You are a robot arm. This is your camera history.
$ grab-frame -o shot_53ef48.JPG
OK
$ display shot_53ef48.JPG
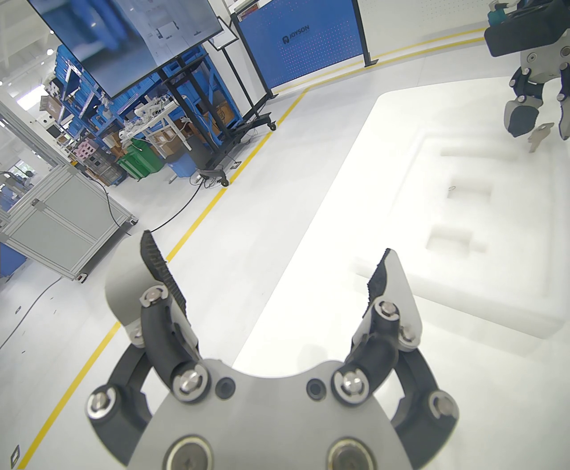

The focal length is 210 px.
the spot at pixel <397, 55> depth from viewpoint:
7.4 ft
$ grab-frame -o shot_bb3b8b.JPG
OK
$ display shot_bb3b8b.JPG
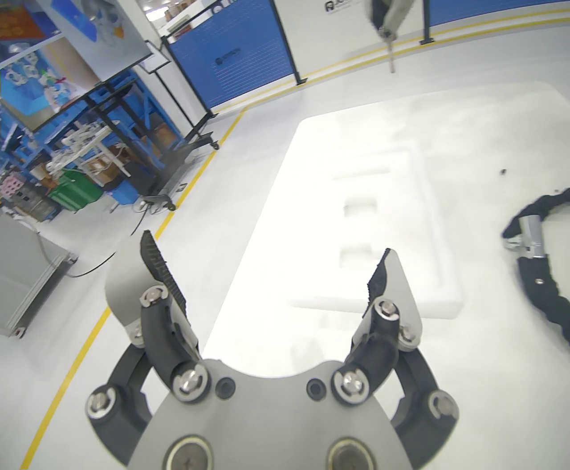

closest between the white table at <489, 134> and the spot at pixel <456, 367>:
The spot at pixel <456, 367>
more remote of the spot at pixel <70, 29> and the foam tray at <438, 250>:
The spot at pixel <70, 29>
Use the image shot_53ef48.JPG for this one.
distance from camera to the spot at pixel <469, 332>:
0.7 ft
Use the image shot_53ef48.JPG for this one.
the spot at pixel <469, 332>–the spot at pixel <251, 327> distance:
2.9 ft
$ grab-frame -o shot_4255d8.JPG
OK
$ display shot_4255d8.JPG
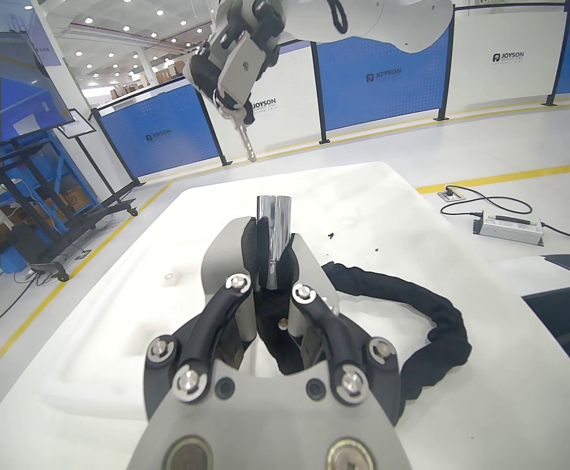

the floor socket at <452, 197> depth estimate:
4.2 ft
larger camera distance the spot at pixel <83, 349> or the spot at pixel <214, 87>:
The spot at pixel <83, 349>
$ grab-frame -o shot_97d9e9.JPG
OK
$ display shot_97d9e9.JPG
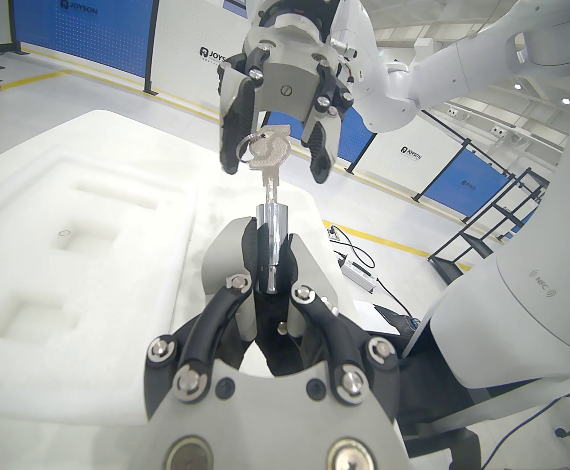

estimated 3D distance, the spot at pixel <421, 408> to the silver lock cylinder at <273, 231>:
2.4 ft
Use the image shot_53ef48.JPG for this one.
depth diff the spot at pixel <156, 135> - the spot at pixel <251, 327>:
5.5 ft
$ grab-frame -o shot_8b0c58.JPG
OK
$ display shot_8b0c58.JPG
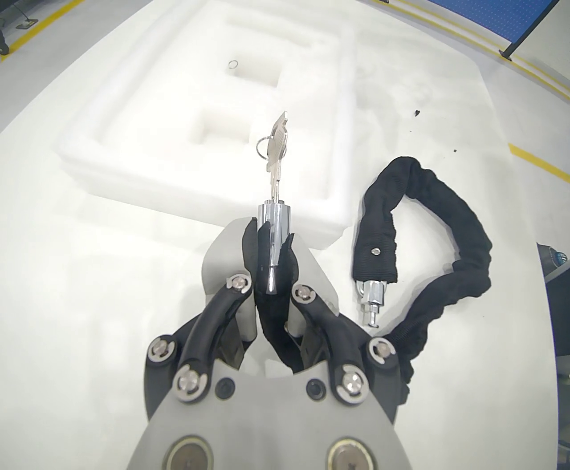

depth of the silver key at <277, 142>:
0.4 ft
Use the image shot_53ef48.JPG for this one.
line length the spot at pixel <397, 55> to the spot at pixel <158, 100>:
9.0 ft
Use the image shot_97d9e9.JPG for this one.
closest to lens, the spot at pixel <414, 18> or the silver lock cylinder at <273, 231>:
The silver lock cylinder at <273, 231>
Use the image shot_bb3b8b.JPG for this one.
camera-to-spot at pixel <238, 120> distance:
9.1 ft
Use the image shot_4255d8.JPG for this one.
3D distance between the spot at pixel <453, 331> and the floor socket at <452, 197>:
4.9 ft
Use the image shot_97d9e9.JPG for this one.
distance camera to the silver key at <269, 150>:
0.4 ft
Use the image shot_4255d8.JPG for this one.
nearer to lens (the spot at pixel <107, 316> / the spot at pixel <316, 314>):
The spot at pixel <316, 314>
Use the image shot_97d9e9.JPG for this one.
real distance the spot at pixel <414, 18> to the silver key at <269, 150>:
19.5 ft
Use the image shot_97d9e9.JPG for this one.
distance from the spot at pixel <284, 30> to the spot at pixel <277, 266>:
0.6 ft
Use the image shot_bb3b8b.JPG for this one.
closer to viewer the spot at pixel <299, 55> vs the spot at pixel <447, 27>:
The spot at pixel <447, 27>
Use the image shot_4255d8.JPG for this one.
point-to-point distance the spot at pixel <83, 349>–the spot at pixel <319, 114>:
9.7 ft
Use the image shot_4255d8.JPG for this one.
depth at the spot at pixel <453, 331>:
0.6 ft
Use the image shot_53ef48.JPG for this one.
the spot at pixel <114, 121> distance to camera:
12.4 ft
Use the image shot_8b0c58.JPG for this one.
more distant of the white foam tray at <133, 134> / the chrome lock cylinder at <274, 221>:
The white foam tray
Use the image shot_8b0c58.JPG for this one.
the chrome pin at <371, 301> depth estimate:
0.5 ft
